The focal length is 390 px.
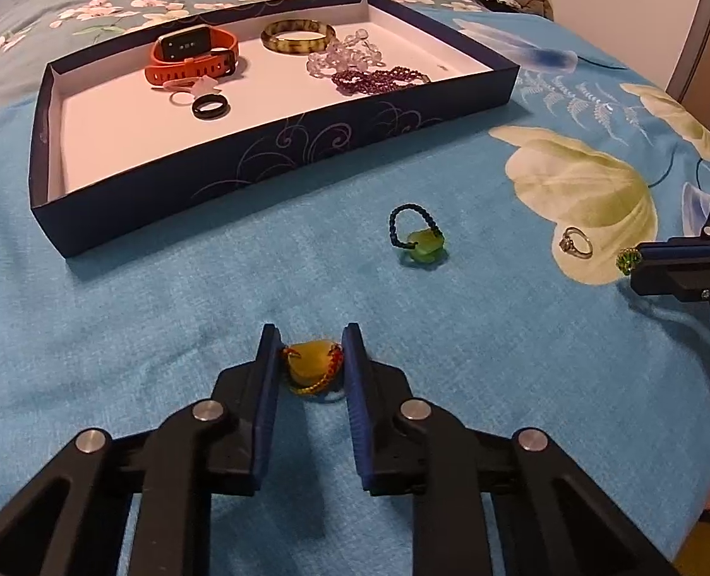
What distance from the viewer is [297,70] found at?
0.237 m

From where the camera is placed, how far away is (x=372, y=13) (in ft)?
1.000

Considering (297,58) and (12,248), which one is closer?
(12,248)

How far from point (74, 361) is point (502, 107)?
290mm

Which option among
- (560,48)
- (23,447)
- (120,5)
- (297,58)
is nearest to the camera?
(23,447)

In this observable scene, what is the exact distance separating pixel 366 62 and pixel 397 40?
0.079 m

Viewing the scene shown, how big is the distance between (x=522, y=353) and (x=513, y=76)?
0.637 ft

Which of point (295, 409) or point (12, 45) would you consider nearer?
point (295, 409)

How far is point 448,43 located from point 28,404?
34.8 cm

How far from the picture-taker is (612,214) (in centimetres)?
19.2

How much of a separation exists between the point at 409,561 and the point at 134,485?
0.264 feet

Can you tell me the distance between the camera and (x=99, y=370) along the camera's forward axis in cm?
11.4

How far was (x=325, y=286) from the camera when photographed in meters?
0.146

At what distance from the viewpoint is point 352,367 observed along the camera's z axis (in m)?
0.102

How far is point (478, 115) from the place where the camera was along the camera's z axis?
0.230 m

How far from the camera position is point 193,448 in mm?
68

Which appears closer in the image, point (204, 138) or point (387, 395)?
point (387, 395)

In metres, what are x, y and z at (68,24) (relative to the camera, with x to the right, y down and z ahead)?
(-0.438, -0.398, 0.373)

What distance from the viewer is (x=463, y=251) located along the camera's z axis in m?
0.164

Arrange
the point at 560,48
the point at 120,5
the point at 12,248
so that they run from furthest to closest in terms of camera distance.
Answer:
the point at 120,5 > the point at 560,48 > the point at 12,248

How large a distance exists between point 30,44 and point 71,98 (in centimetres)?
38.1

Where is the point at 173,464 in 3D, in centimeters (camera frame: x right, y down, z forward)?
(-3.3, 3.5, 6.3)

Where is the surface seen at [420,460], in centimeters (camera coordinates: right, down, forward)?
(1.4, 3.6, 7.5)
